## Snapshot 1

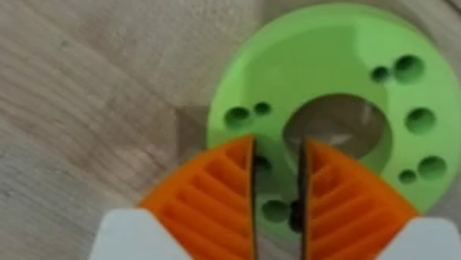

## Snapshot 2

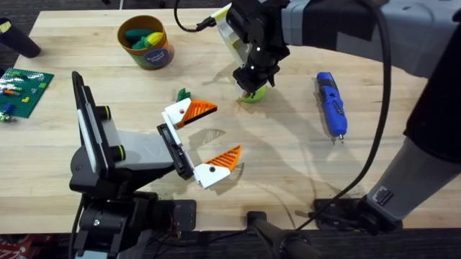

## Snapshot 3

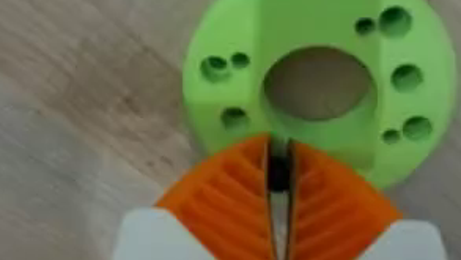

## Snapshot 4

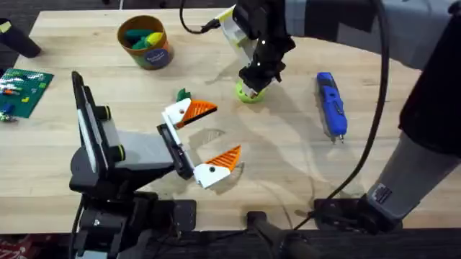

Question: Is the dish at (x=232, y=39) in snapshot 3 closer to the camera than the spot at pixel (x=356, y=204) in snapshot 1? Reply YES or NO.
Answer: NO

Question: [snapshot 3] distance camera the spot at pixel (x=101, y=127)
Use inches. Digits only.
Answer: 8.7

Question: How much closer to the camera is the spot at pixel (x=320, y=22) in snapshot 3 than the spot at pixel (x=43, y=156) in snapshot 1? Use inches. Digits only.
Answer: 1.4

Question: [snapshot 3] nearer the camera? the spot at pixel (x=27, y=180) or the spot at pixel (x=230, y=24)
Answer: spot at pixel (x=230, y=24)

